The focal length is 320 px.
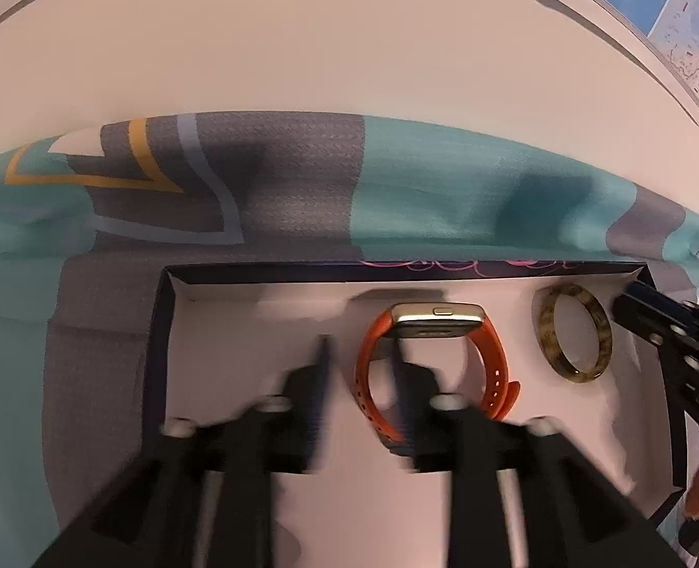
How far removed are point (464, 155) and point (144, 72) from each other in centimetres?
17.6

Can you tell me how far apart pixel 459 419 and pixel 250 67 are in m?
0.159

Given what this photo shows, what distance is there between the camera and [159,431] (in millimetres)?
89

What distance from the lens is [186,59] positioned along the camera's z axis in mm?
106

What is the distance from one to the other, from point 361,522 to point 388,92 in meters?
0.197

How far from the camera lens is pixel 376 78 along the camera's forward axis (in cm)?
12.9

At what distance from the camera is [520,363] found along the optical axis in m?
0.143

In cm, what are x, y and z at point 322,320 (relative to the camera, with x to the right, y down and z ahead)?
(-1.1, 1.6, 13.7)

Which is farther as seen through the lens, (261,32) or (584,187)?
(584,187)

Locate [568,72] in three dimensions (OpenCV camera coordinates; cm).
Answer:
(12.4, -11.7, 11.7)

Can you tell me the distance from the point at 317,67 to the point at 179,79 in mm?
69

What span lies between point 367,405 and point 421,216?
11.9cm

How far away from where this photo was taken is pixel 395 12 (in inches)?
3.86

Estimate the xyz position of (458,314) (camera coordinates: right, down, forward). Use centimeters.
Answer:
(4.4, 1.3, 12.4)

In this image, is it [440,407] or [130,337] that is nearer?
[440,407]

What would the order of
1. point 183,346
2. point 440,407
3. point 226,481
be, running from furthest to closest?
point 183,346 → point 440,407 → point 226,481

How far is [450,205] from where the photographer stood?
181mm

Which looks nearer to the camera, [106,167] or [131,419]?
[131,419]

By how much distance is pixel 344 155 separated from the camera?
14.7cm

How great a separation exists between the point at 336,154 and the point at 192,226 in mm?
93

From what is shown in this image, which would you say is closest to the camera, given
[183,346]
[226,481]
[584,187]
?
[226,481]

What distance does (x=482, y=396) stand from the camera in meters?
0.132

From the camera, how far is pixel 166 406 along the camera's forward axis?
3.83 inches
